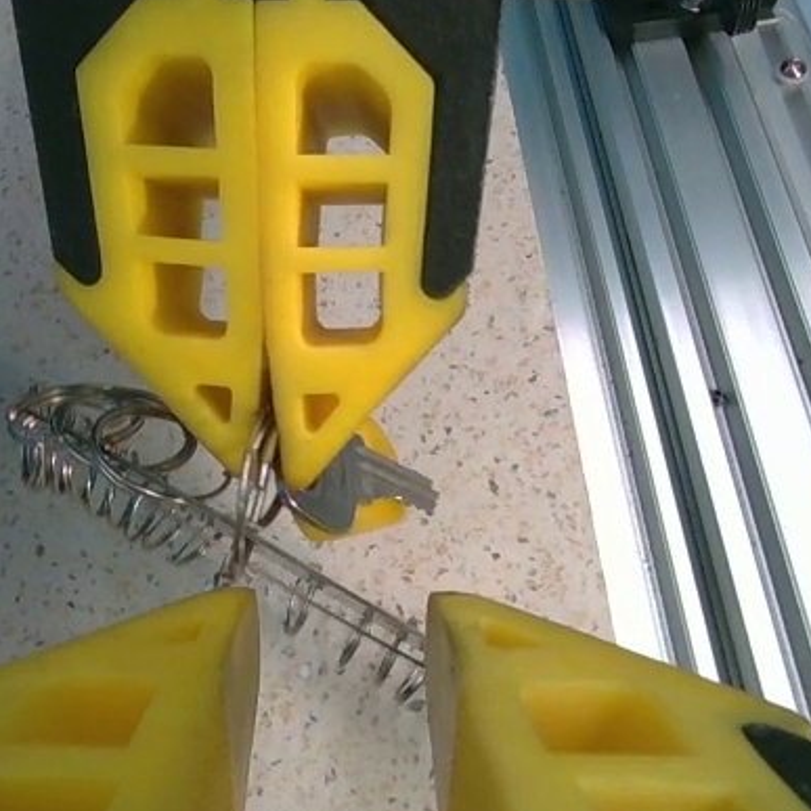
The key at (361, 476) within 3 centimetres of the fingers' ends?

No

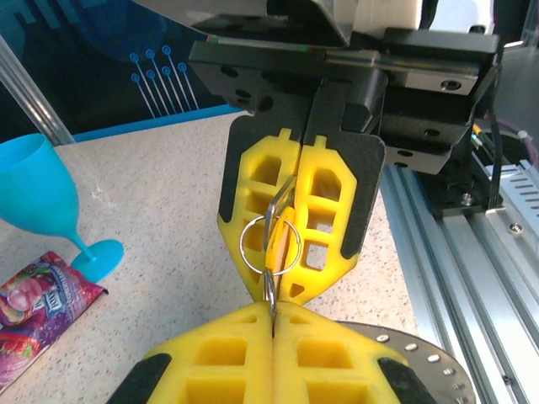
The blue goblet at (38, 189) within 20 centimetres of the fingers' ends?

No

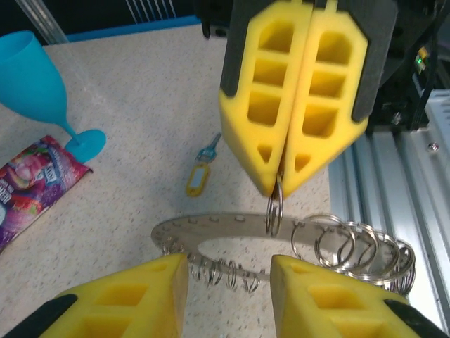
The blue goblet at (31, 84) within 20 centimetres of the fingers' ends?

No

